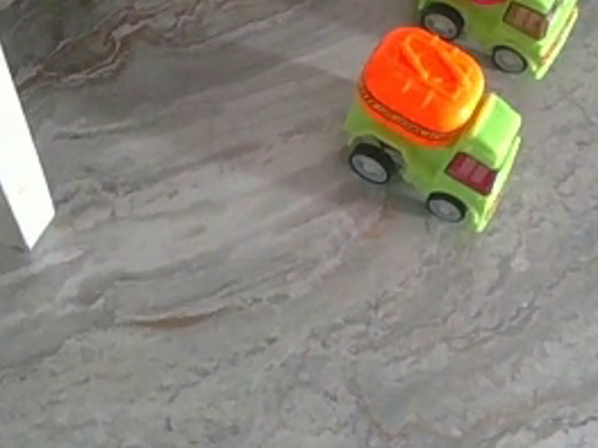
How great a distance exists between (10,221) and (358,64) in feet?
0.367

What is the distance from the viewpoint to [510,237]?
24.8 centimetres

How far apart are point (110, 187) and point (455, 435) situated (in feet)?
0.354

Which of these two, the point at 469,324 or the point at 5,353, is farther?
the point at 469,324

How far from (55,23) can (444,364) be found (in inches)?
5.62

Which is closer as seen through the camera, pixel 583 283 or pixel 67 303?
pixel 67 303

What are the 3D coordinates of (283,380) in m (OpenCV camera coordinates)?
(-0.004, 0.038, 0.223)

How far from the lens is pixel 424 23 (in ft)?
0.874

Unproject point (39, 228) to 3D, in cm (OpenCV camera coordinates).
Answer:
(-6.3, 0.1, 21.9)

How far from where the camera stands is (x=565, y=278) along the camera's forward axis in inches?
9.69

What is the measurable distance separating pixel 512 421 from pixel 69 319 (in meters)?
0.113

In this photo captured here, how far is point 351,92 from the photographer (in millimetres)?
258

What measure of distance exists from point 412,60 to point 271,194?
0.053 meters

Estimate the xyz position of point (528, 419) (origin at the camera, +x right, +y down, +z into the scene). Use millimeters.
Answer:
(58, 49, 230)

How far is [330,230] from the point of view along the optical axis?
0.241m

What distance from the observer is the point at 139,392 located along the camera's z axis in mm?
217

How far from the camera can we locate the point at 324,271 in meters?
0.236

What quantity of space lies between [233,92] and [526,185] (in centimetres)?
8.8

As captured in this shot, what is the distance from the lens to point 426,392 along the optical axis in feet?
0.748

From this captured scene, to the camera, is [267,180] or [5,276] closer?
[5,276]

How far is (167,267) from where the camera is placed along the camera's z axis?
0.753 ft
